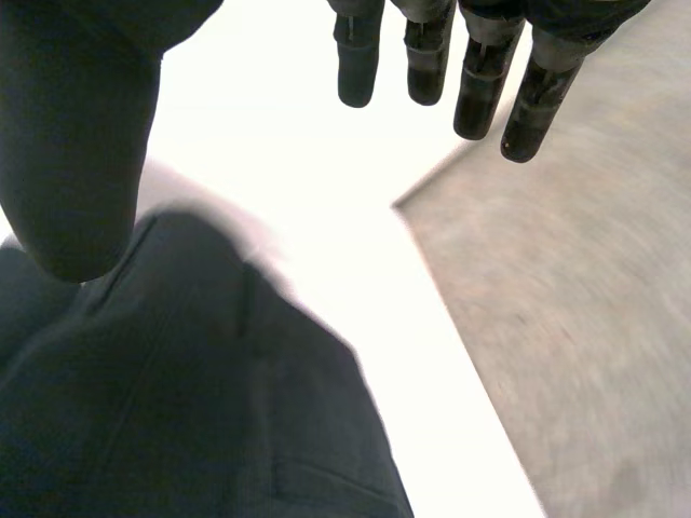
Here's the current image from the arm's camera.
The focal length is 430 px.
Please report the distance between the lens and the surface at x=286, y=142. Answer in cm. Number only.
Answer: 71.1
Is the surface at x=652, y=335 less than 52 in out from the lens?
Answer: Yes
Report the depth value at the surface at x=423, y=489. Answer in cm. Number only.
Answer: 43.4
